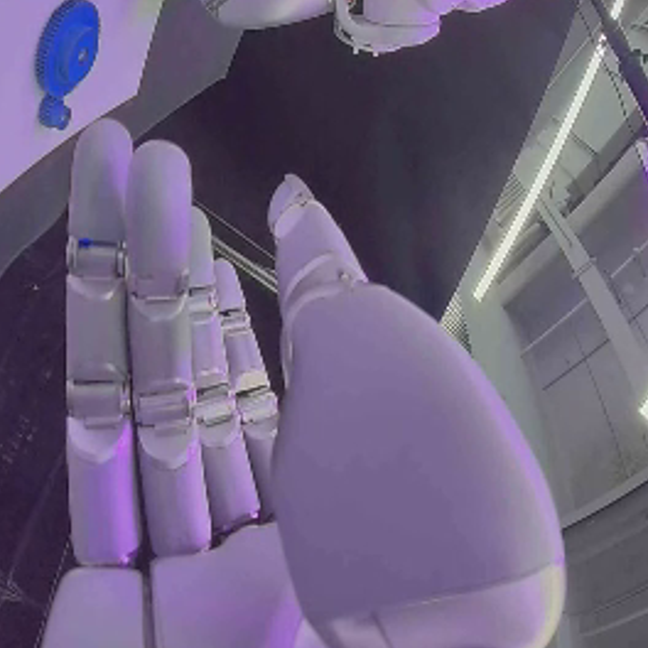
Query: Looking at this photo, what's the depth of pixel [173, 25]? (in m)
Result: Approximately 0.316 metres.
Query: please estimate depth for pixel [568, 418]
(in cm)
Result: Its depth is about 228.3 centimetres.
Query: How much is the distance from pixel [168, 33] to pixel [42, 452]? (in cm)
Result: Around 68.8 centimetres.
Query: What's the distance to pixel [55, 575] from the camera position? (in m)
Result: The camera is 0.457 metres from pixel [55, 575].
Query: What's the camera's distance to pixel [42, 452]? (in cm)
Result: Estimated at 53.5 centimetres.
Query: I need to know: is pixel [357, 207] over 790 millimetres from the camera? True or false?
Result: True.
